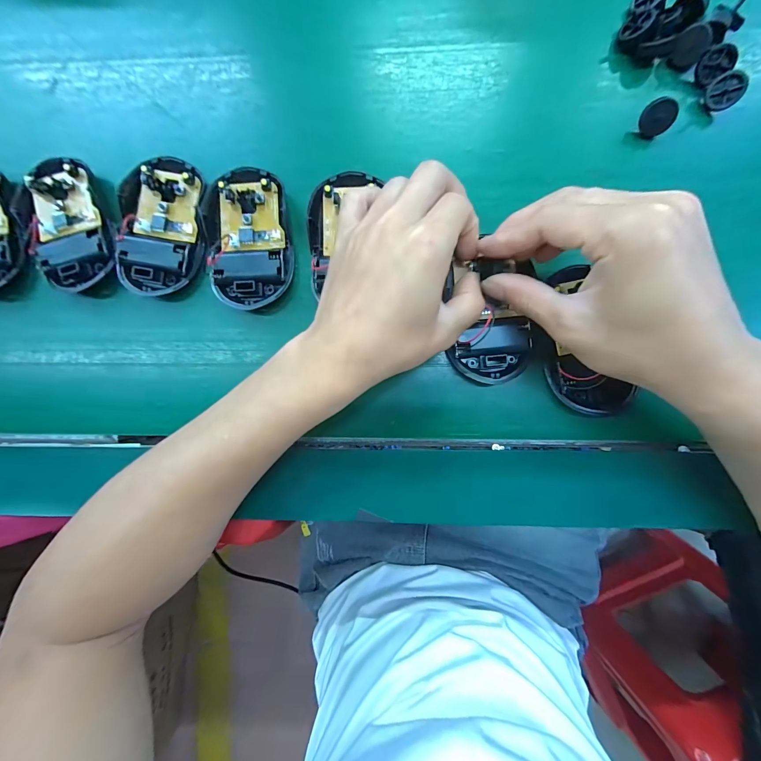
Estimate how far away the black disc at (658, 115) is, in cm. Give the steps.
Edge pixels: (639, 136), (675, 99)
Actual size ≈ 3.4 cm
Size in the image = √((675 - 639)² + (136 - 99)²) = 52 px
Focal length ≈ 330 px
Depth = focal length × actual size / size in the image = 330 × 3.4 / 52 = 21.6 cm
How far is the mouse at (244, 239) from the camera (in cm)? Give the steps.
Edge pixels: (235, 169), (259, 310)
Actual size ≈ 10.0 cm
Size in the image = √((259 - 235)² + (310 - 169)²) = 143 px
Depth = focal length × actual size / size in the image = 330 × 10.0 / 143 = 23.1 cm
